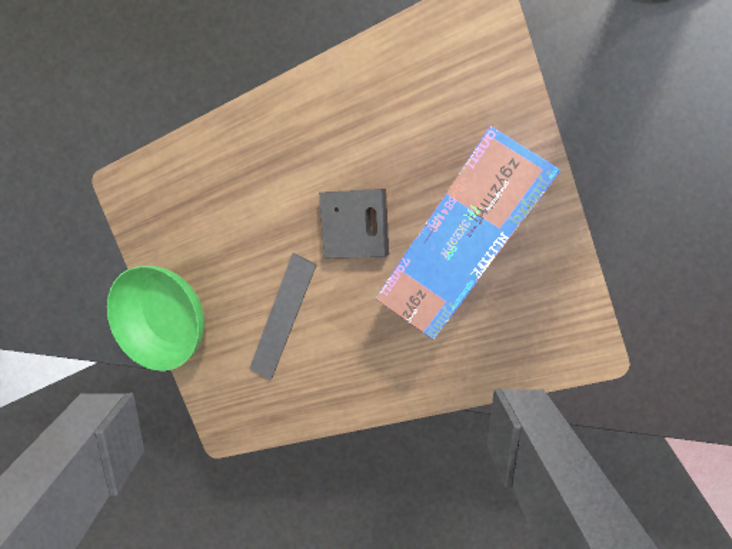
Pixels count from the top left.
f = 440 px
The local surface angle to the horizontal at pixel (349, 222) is 0 degrees.
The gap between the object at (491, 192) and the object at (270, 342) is 8.2 cm.
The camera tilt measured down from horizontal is 70 degrees.
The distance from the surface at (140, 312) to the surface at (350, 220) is 28.7 cm.
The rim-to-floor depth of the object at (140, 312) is 3.1 cm.
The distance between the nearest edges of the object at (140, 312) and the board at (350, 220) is 14.9 cm.
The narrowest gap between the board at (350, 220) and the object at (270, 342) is 1.8 cm.
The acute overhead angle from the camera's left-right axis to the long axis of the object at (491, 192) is 58 degrees.
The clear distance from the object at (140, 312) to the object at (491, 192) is 20.7 cm.
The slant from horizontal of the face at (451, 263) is 0 degrees.
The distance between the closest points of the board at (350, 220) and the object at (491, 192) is 1.8 cm.
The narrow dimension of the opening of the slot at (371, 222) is 1.1 cm.
